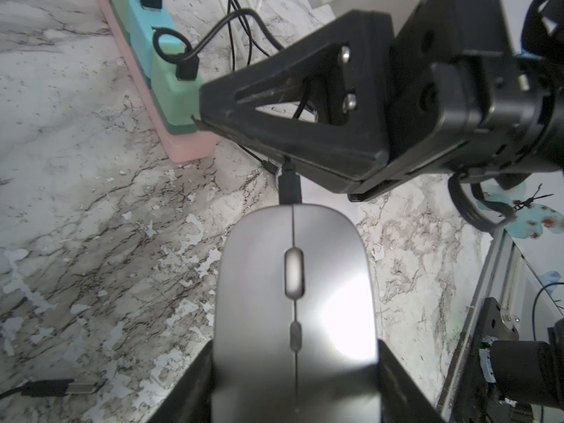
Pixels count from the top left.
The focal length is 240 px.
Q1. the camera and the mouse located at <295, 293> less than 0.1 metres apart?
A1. Yes

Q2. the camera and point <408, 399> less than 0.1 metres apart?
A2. Yes

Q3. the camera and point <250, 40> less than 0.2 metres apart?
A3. No

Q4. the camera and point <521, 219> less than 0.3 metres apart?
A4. No

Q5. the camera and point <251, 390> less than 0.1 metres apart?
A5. Yes

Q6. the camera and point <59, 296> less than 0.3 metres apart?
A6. Yes

